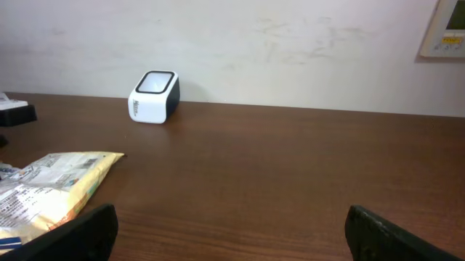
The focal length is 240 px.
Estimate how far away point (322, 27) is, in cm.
52.1
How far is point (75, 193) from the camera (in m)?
0.299
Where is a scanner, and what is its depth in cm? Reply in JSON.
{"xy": [155, 97], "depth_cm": 51.4}
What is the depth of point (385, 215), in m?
0.311
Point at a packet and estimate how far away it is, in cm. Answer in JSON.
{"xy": [50, 180], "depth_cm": 31.6}
